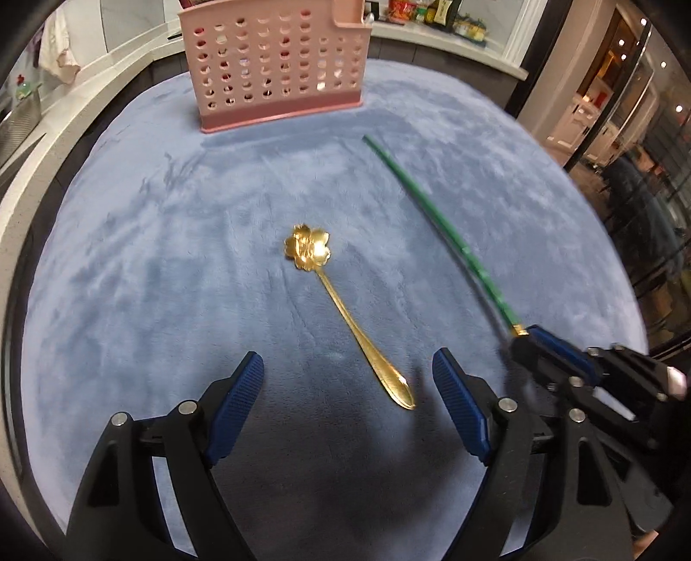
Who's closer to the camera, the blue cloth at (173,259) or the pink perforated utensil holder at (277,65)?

blue cloth

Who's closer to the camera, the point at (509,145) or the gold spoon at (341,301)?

gold spoon at (341,301)

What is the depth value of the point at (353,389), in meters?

0.128

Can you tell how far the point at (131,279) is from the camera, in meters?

0.135

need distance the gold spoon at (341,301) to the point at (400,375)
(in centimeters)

5.3

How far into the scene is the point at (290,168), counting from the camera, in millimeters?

195

